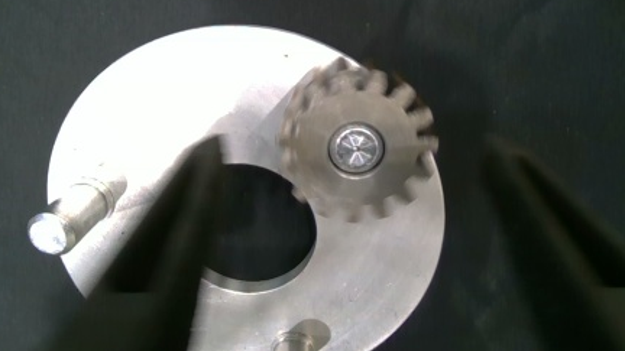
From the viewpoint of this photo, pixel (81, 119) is 15cm away.
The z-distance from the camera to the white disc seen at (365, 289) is 17cm.
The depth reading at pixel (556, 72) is 15cm.
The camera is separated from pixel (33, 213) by 17cm.
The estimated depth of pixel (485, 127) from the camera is 15cm.
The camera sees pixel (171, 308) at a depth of 8cm.
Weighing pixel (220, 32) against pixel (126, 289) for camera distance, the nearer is pixel (126, 289).
